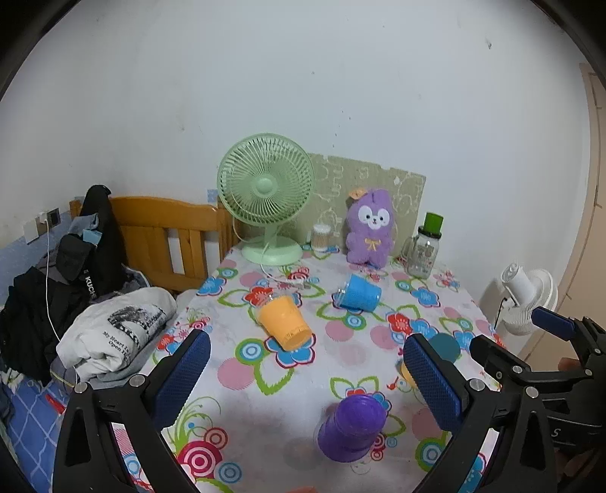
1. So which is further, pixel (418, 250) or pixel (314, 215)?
Pixel (314, 215).
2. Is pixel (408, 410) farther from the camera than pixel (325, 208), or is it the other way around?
Pixel (325, 208).
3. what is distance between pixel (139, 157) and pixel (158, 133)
0.126 m.
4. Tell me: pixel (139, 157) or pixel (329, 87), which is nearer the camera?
Pixel (329, 87).
